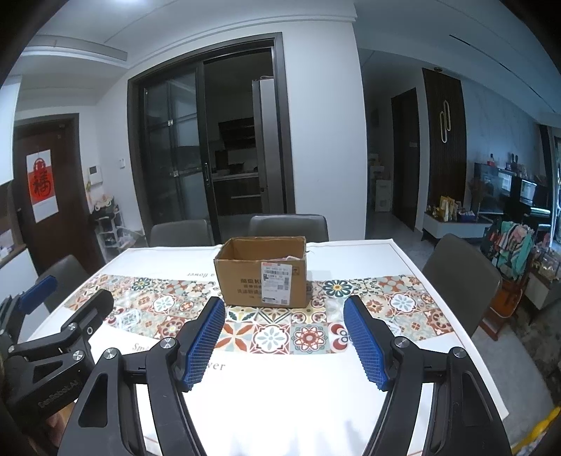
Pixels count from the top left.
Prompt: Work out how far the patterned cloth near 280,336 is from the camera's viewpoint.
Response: About 47.2 cm.

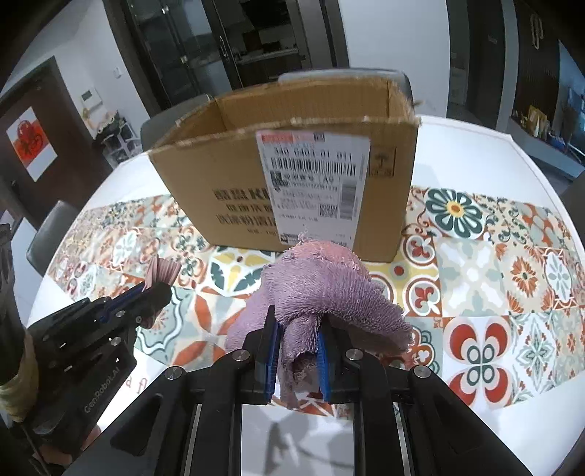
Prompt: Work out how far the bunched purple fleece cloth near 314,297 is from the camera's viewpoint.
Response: About 10.0 cm.

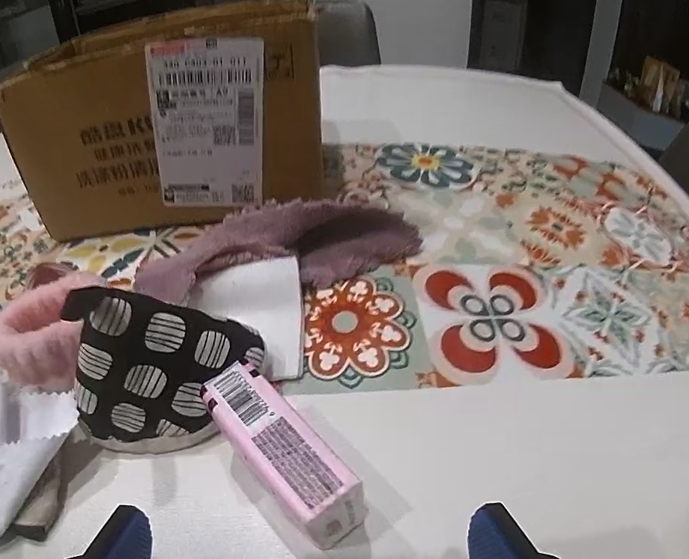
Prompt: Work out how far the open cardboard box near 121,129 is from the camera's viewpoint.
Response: About 27.6 cm.

